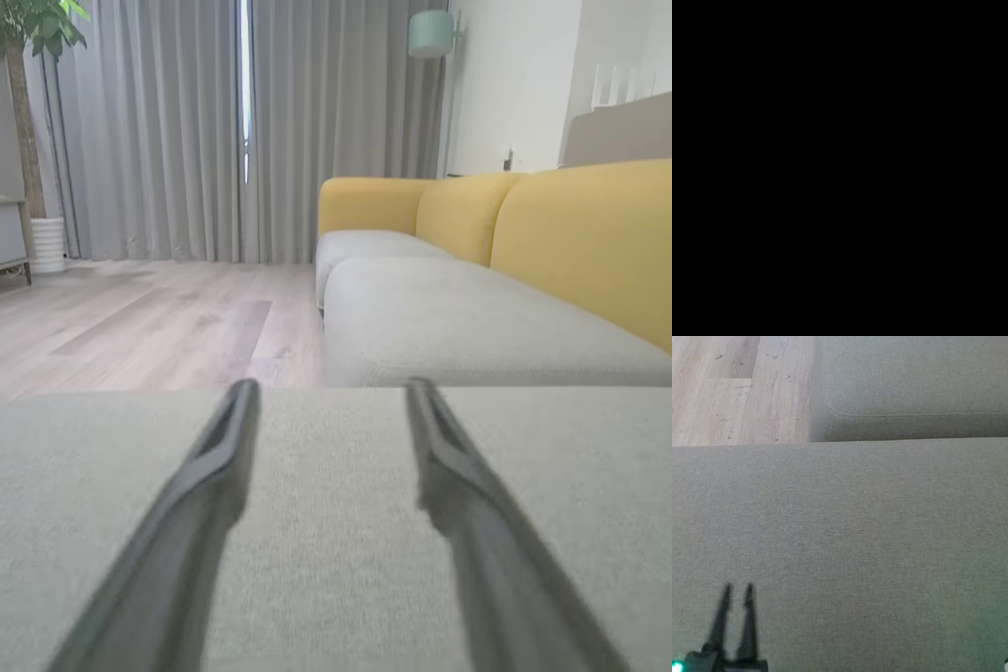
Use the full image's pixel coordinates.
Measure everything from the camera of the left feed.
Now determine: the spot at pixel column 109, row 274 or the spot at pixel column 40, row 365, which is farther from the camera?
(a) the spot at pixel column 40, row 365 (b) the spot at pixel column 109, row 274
(b)
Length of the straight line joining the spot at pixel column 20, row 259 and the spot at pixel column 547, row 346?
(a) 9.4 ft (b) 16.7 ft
(a)
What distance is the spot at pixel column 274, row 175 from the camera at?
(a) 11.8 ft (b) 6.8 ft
(a)
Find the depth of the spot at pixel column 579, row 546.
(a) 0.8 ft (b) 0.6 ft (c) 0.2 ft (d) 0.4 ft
(a)
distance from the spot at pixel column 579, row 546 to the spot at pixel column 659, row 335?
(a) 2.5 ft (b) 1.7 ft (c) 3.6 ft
(a)
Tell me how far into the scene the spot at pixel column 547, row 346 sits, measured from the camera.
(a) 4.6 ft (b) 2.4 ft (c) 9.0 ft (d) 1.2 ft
(b)
